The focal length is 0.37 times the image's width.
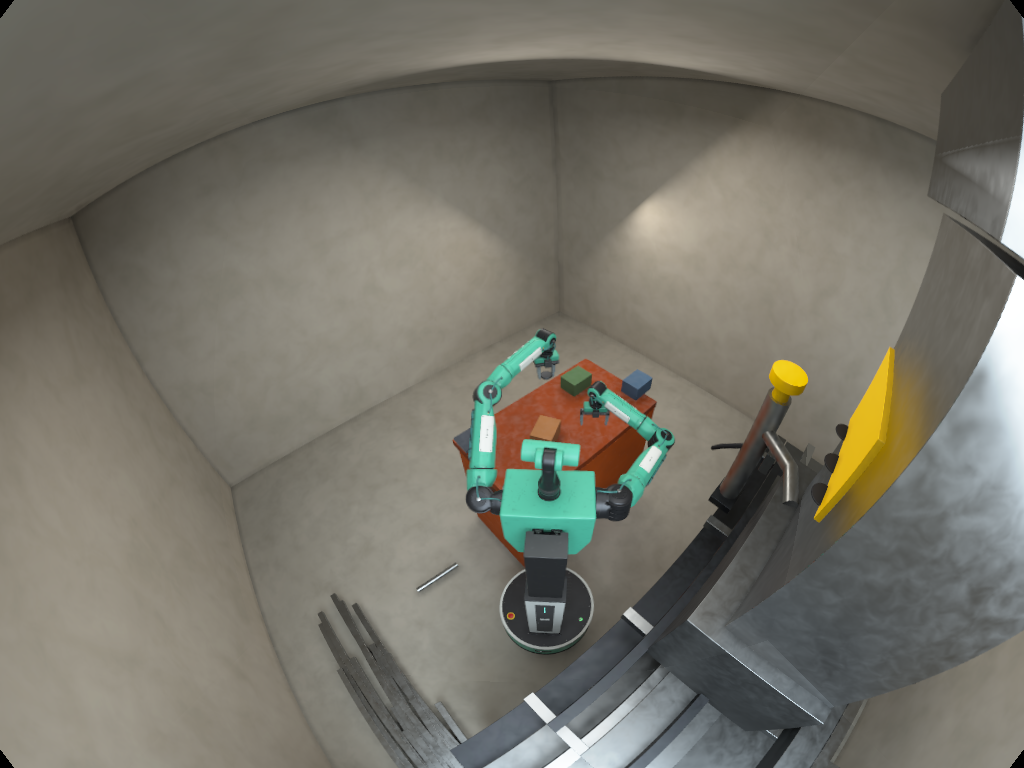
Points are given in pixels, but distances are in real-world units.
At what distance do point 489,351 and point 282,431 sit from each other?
250.5 cm

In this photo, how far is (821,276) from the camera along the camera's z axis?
2171 millimetres

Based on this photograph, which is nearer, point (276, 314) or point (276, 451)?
point (276, 314)

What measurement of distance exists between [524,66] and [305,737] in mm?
4804

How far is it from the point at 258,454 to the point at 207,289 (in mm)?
1740

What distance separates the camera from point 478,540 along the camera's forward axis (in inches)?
105.25

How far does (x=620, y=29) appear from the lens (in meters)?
1.001

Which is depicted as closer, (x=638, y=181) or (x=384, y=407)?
(x=638, y=181)

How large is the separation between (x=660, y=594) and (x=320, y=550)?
2532 millimetres

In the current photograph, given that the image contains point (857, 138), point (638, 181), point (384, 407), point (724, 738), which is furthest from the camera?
point (384, 407)

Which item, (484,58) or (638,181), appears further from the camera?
(638,181)

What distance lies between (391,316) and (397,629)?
2752mm

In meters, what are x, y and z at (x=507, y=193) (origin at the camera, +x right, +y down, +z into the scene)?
(-0.047, -2.004, 3.647)

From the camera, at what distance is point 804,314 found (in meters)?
2.435

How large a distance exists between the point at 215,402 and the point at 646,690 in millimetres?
3714

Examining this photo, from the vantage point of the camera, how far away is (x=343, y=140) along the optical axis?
2.384m

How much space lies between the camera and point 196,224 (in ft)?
6.401

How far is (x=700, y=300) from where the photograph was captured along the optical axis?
3.263 meters

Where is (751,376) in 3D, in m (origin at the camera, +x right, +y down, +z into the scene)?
(2.297, -0.072, 3.139)

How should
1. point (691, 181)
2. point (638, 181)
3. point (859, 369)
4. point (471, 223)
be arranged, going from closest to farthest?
point (859, 369)
point (691, 181)
point (638, 181)
point (471, 223)

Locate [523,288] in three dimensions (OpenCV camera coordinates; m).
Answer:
(0.139, -1.154, 4.481)

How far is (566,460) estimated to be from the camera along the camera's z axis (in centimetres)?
113.3

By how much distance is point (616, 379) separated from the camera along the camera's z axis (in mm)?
2568
